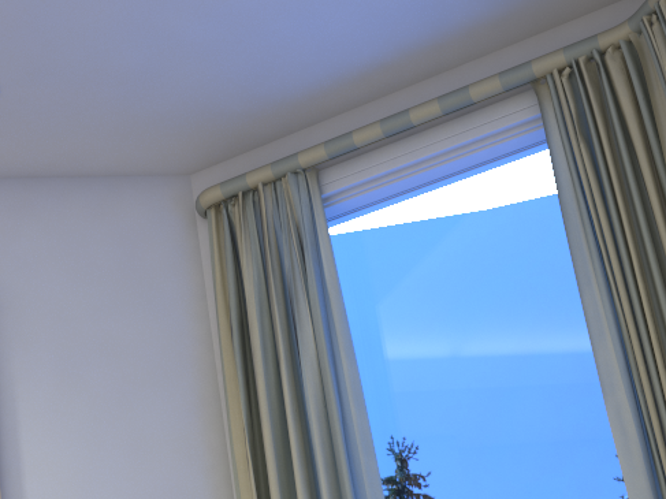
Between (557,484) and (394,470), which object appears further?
(394,470)

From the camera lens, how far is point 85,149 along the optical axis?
3.10m

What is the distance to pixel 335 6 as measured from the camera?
272 cm

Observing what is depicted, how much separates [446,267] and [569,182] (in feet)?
1.22

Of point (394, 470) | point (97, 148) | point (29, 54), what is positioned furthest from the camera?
point (97, 148)

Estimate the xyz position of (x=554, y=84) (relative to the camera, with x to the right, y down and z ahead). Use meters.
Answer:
(0.50, -0.37, 2.85)

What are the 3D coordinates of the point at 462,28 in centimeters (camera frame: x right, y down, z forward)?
(29, -50, 289)

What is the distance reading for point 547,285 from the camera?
2.86m

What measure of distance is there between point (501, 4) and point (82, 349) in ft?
4.23

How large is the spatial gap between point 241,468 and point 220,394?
0.74 feet

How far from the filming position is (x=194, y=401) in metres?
3.06

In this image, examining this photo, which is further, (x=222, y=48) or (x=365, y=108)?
(x=365, y=108)

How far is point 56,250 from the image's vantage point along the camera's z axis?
3118 millimetres

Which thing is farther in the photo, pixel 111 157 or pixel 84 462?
pixel 111 157

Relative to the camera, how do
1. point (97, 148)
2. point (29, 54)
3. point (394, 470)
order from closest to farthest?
point (29, 54) < point (394, 470) < point (97, 148)

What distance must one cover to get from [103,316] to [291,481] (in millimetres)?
661

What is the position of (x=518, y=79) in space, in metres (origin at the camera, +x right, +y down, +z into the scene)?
(0.42, -0.38, 2.87)

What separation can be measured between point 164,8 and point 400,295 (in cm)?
90

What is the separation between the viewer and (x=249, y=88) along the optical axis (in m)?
2.97

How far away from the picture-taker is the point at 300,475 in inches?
111

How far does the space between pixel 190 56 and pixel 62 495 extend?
1.08 m

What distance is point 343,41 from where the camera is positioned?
2.86 m

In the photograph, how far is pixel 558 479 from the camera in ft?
8.90
